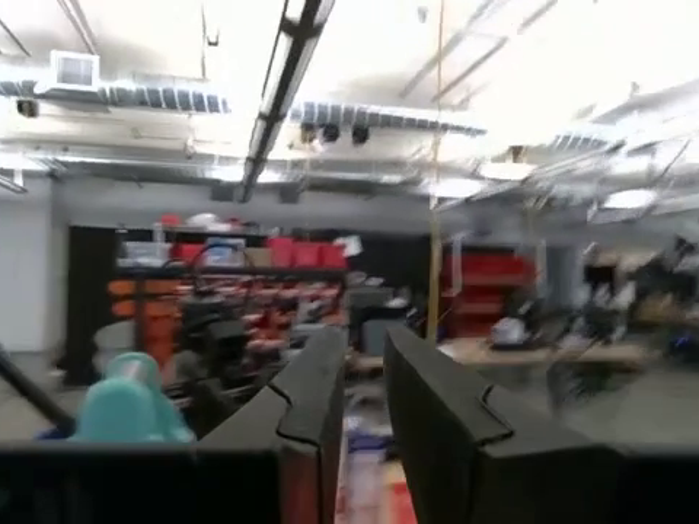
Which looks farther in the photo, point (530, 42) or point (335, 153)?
point (335, 153)

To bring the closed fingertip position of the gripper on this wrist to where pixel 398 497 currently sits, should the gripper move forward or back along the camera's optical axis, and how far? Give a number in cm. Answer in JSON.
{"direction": "forward", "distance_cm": 44.6}

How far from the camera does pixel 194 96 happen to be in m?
3.32

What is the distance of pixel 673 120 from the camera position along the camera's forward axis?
4.31 m

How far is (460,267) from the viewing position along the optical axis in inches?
168.30

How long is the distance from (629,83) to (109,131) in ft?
14.20

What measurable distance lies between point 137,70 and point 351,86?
5.173 ft

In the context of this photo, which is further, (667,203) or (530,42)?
(667,203)

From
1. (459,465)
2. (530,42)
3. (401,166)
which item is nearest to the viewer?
(459,465)

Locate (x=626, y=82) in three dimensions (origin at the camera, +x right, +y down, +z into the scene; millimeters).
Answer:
(2201, -1434, 3903)

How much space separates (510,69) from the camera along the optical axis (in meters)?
3.68

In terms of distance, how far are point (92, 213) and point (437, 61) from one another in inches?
132.59

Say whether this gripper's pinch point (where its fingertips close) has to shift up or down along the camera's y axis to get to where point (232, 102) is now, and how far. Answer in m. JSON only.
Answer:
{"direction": "up", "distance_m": 1.189}

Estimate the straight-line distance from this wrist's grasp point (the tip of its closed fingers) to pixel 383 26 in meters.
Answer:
3.31

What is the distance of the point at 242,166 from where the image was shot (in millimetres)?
4420

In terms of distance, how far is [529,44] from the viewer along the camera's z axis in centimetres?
342.6

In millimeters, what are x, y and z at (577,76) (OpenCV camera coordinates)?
(1781, -1460, 3825)

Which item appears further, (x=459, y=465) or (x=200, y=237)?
(x=200, y=237)

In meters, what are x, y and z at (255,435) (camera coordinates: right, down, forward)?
(-0.012, 0.022, 0.059)

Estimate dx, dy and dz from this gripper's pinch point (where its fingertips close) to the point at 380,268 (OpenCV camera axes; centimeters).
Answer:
(25.4, 3.8, 395.1)

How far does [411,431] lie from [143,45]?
140.96 inches

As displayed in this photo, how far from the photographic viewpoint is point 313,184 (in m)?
4.78

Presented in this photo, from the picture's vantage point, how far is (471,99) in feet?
13.15

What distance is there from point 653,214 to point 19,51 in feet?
18.95

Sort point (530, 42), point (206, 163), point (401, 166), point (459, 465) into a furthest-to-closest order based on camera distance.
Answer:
1. point (401, 166)
2. point (206, 163)
3. point (530, 42)
4. point (459, 465)

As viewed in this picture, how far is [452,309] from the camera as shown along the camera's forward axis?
411.4cm

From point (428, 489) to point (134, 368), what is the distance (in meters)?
0.27
